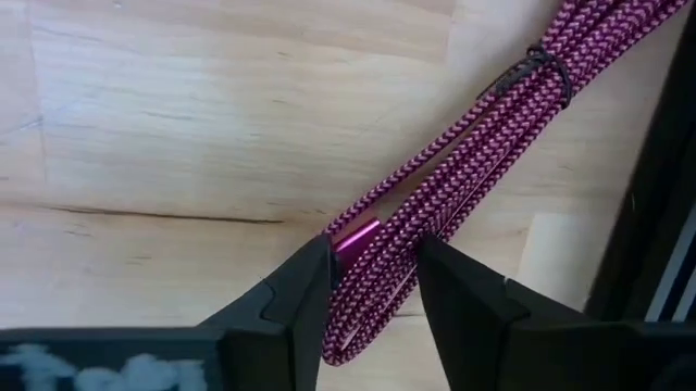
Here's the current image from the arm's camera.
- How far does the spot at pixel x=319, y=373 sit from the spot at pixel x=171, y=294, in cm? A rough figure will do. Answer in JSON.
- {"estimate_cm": 6}
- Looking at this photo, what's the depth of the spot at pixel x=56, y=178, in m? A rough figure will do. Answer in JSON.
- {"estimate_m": 0.09}
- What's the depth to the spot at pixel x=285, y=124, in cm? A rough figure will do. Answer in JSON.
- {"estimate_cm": 10}
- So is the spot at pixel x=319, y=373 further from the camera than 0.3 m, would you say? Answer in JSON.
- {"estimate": false}
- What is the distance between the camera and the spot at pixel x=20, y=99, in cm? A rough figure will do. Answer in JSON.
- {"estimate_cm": 8}
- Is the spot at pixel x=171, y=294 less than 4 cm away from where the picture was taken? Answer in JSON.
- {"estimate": false}
